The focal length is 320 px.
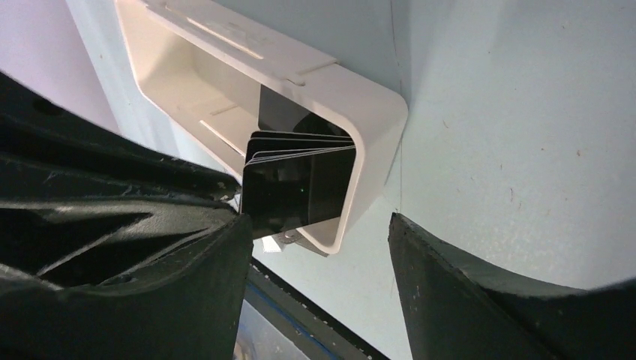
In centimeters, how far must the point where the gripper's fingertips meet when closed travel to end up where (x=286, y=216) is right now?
2.9

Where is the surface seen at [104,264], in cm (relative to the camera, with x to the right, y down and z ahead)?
(-9.5, 3.6, 14.0)

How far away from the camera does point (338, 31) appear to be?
20.2 centimetres

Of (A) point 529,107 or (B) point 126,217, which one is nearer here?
(B) point 126,217

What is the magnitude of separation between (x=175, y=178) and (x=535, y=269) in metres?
0.196

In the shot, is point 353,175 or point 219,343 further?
point 353,175

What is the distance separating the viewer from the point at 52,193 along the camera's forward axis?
107 mm

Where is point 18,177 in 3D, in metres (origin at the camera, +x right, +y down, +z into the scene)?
(-0.098, -0.001, 0.103)

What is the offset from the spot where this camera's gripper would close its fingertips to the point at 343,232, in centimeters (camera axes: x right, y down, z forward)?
(1.3, 1.2, 3.4)

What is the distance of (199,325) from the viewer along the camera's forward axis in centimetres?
8.6

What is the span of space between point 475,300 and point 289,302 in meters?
0.413

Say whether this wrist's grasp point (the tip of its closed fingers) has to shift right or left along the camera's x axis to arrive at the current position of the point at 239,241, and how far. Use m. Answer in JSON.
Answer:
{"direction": "left", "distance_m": 0.031}

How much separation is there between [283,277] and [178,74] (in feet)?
0.902

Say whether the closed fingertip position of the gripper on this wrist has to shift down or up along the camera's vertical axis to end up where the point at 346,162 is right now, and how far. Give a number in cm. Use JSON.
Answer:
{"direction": "up", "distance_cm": 2.8}

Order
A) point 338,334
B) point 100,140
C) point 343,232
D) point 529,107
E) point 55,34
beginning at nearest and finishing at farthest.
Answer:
point 100,140 → point 529,107 → point 343,232 → point 338,334 → point 55,34

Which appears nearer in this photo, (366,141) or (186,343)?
(186,343)

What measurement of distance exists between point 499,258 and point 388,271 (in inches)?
3.85

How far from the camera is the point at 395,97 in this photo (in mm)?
183

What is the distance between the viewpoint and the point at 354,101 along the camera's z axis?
0.165 m

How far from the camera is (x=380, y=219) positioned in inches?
9.86

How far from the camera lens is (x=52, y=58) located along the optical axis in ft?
2.035

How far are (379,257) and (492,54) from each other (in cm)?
17.7

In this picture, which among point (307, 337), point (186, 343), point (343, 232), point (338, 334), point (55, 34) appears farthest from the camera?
point (55, 34)

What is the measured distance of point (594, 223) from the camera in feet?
0.493

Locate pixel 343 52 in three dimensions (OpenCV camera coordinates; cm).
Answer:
(1.4, -8.3, 20.6)

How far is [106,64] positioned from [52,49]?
0.161 metres

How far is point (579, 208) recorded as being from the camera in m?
0.152
